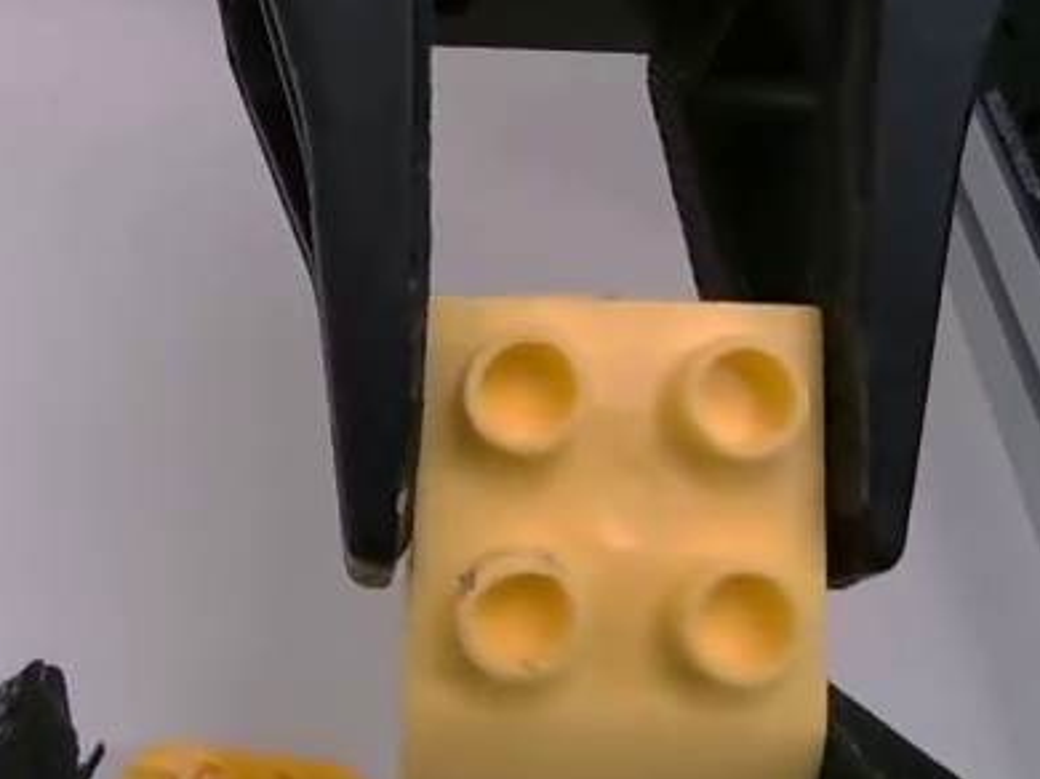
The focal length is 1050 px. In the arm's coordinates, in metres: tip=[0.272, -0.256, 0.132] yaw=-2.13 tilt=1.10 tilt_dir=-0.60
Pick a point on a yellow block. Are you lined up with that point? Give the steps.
Yellow block: pixel (617, 580)
Going straight down, the gripper lands at: (406, 726)
Gap right in the picture ≈ 0.014 m
Gap up in the picture ≈ 0.004 m
Picture right, in the arm's axes = (cos(yaw), sin(yaw)) = (cos(-2.13), sin(-2.13)) = (-0.531, -0.848)
Picture up, in the arm's axes = (-sin(yaw), cos(yaw)) = (0.848, -0.531)
Move = gap right × picture right + gap up × picture up = 0.014 × (-0.531, -0.848) + 0.004 × (0.848, -0.531) = (-0.004, -0.014) m
New position = tip + move = (0.272, -0.256) + (-0.004, -0.014) = (0.268, -0.270) m
Distance to move = √((-0.004)² + (-0.014)²) = 0.015 m
Lined up (within 0.02 m)? 0.015 < 0.02, so yes
